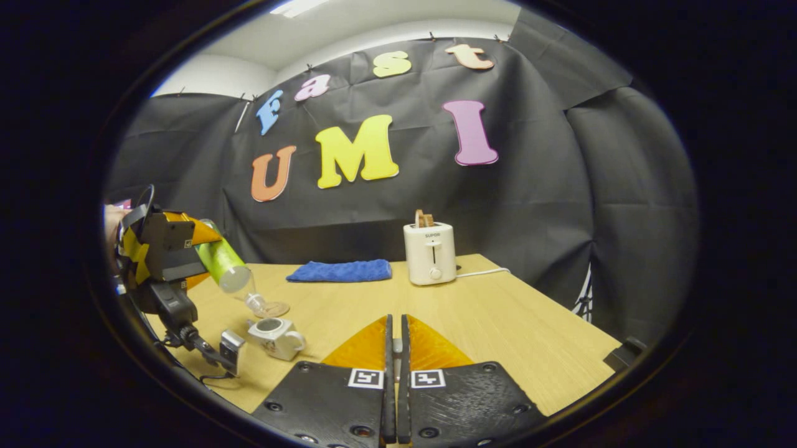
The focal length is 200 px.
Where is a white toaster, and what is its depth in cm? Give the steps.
Pixel: (427, 240)
Edges: (406, 255), (455, 250)
Size in the image = √((455 − 406)² + (255 − 250)²) = 49 px
Real size ≈ 12.2 cm
Distance from the camera = focal length × real size ÷ size in the image = 200 × 12.2 ÷ 49 = 49.8 cm
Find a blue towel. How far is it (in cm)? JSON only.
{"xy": [358, 271], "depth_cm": 60.2}
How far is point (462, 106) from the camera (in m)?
0.568
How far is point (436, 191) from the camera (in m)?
0.659
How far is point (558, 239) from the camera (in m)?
0.514
